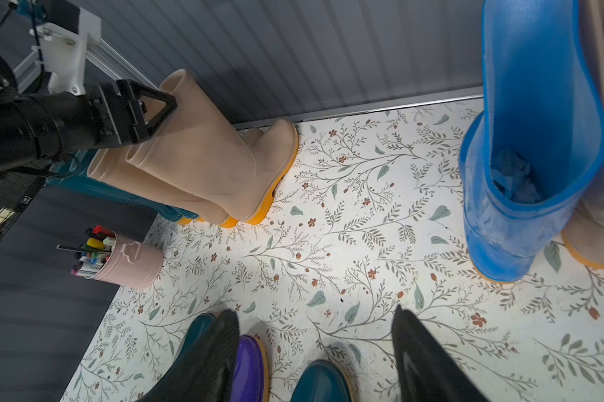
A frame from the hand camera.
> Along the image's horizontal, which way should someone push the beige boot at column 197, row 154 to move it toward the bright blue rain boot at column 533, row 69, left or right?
right
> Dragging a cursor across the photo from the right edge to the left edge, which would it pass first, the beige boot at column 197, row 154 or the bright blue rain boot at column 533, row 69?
the bright blue rain boot
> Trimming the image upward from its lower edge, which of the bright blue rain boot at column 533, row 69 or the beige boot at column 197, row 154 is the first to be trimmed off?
the beige boot
